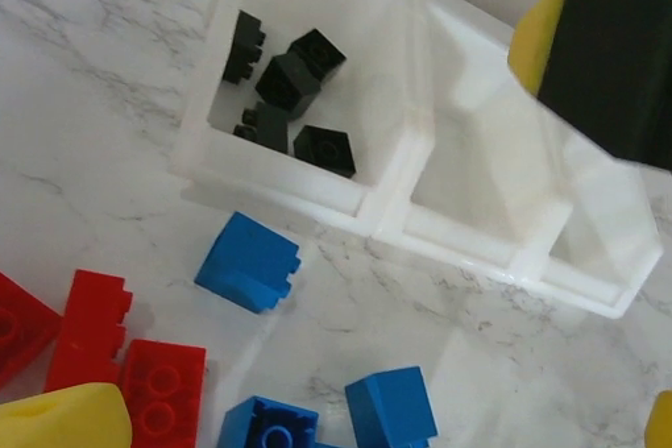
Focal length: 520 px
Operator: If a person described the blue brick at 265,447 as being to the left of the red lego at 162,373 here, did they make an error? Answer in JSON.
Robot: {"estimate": "yes"}
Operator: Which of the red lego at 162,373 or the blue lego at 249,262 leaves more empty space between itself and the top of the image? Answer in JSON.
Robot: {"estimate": "the red lego"}
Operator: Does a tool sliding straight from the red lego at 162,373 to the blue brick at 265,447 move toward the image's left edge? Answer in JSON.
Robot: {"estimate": "no"}
